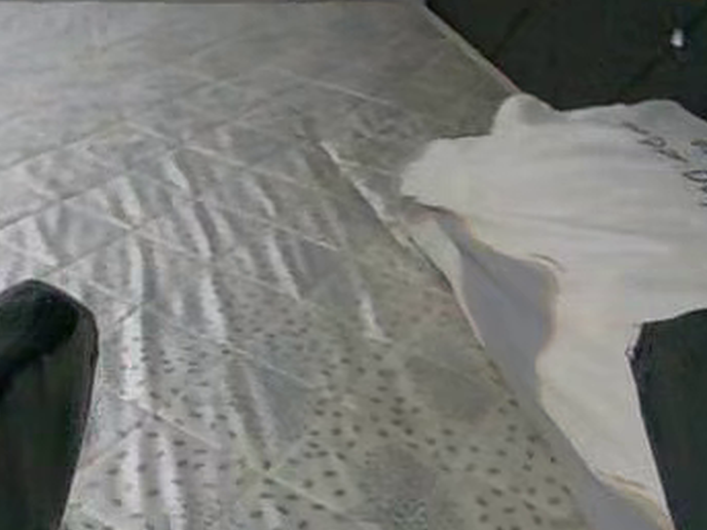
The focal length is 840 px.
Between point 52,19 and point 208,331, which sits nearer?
point 208,331

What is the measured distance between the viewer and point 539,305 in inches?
24.47

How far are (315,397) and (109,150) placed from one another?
454mm

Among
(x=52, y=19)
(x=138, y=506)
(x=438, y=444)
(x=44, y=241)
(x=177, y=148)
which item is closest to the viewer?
(x=138, y=506)

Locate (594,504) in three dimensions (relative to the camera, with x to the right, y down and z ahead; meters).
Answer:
(0.152, 0.152, 0.538)

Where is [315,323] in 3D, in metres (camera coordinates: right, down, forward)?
(-0.034, 0.052, 0.738)

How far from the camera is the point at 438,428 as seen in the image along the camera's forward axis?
0.650 meters

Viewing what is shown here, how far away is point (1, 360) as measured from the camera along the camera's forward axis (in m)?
0.075

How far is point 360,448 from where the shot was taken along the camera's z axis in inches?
24.41

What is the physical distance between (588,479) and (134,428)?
31.7 centimetres

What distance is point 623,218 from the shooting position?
0.638 metres

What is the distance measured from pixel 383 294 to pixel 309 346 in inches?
4.31

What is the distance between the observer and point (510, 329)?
0.651 meters

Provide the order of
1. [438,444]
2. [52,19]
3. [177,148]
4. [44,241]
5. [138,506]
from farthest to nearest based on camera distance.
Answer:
[52,19], [177,148], [44,241], [438,444], [138,506]

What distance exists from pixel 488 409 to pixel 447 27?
901mm

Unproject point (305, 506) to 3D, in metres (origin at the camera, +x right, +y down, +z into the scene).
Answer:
(-0.033, 0.165, 0.567)

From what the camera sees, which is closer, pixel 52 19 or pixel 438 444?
pixel 438 444

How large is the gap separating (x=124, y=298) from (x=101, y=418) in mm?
149

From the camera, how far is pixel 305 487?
580mm

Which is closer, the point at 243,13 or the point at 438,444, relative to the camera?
the point at 438,444

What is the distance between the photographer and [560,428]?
1.884 feet

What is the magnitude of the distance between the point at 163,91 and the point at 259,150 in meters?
0.203

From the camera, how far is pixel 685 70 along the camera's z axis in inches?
35.89
